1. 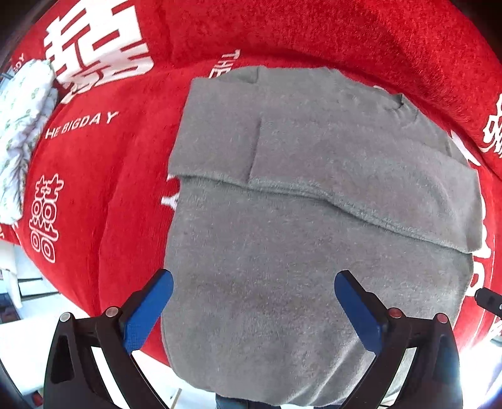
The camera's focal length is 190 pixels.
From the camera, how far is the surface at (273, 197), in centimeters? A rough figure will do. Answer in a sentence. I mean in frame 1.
Looking through the camera, the surface at (273, 197) is about 19 centimetres away.
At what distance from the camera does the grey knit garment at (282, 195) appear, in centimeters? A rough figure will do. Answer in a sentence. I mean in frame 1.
The estimated depth of the grey knit garment at (282, 195) from the camera is 19 centimetres.
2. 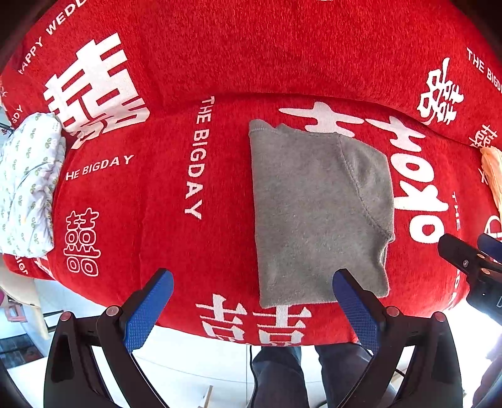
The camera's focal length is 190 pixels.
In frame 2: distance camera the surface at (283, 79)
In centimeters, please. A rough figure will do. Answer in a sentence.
The picture puts the surface at (283, 79) at a depth of 32 centimetres.
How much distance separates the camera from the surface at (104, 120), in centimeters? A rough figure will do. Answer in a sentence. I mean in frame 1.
The scene depth at the surface at (104, 120) is 25 centimetres.
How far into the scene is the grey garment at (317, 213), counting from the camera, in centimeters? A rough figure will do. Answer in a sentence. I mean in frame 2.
Seen from the camera, the grey garment at (317, 213) lies at a depth of 26 centimetres.
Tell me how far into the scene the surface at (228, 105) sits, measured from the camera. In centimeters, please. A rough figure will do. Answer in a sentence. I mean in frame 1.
The surface at (228, 105) appears at a camera distance of 20 centimetres.
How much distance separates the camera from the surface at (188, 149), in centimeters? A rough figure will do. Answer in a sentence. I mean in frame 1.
The scene depth at the surface at (188, 149) is 19 centimetres.
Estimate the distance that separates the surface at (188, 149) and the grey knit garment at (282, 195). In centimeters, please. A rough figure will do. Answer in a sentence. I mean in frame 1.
As the crow flies, the surface at (188, 149) to the grey knit garment at (282, 195) is 11 centimetres.
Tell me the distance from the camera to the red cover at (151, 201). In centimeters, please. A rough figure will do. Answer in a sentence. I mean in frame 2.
The red cover at (151, 201) sits 38 centimetres from the camera.
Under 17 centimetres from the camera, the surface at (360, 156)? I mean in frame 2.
no
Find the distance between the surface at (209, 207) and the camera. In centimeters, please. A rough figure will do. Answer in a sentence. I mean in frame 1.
The surface at (209, 207) appears at a camera distance of 19 centimetres.
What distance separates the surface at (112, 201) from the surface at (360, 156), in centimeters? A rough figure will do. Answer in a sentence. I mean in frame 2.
The distance from the surface at (112, 201) to the surface at (360, 156) is 53 centimetres.
